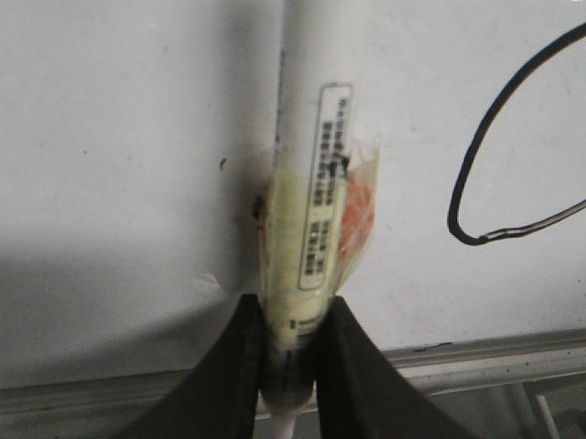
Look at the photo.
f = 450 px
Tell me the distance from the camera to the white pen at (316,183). 0.080m
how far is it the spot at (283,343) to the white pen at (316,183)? 0.040m
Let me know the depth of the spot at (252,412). 0.076m
